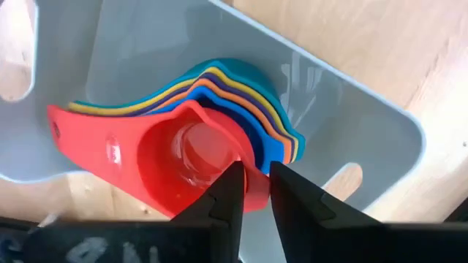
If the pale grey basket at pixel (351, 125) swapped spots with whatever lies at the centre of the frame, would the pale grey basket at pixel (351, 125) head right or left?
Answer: Left
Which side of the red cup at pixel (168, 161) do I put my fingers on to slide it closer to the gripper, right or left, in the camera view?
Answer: Left
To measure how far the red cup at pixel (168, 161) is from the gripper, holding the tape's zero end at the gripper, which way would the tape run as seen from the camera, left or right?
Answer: Left
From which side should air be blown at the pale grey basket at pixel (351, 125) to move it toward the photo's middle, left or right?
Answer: Right
